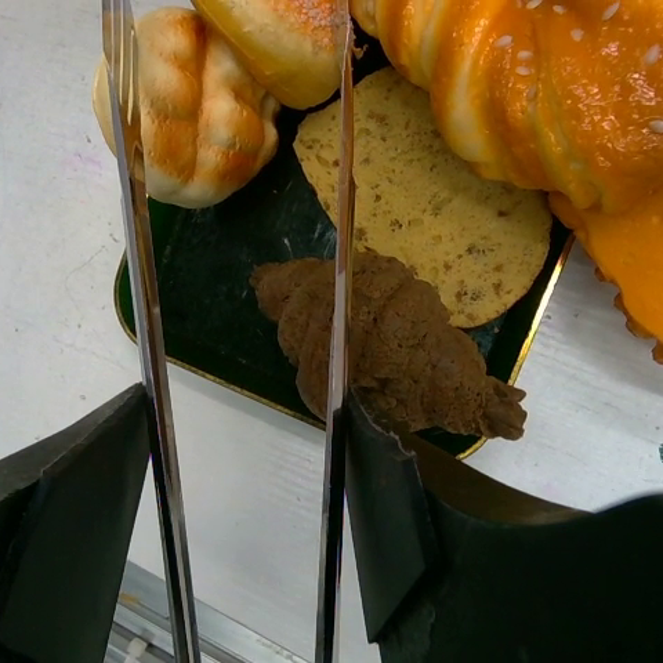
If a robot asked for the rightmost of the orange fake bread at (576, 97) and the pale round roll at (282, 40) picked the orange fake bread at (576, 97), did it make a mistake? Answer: No
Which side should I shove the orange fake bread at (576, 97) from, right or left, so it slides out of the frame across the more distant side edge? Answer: Right
